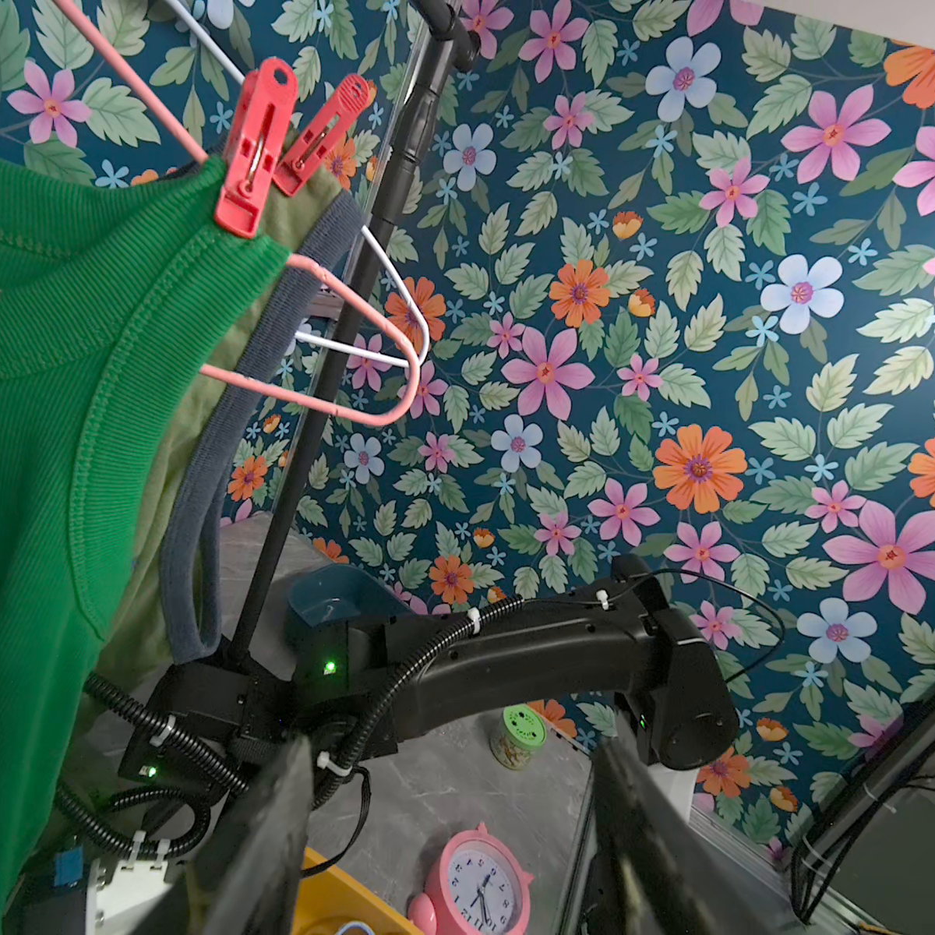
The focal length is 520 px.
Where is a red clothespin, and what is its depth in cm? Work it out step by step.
Position in the image: (269, 92)
Endpoints: (228, 230), (280, 59)
Span in the image = √((280 - 228)² + (230 - 59)²) = 179 px
Real span ≈ 6.2 cm
Distance from the camera = focal length · real span / span in the image = 520 · 6.2 / 179 = 18.0 cm
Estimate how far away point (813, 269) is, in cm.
64.8
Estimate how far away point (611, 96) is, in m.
0.711
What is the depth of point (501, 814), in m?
0.671
